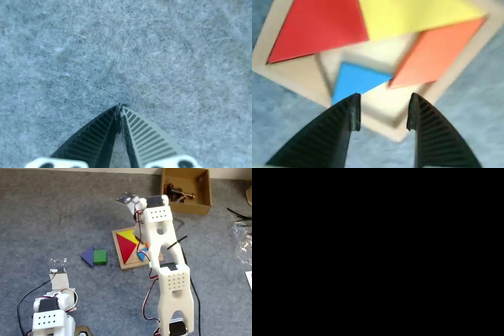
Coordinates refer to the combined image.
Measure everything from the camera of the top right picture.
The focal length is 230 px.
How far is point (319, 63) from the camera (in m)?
0.152
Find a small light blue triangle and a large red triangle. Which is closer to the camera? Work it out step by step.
Small light blue triangle: at (357, 81), depth ~ 15.7 cm
Large red triangle: at (323, 11), depth ~ 13.6 cm
Comparison: 13.6 < 15.7
Closer: large red triangle
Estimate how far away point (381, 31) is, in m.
0.138
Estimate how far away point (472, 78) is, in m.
0.157
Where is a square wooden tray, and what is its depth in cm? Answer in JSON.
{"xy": [277, 19], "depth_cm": 14.0}
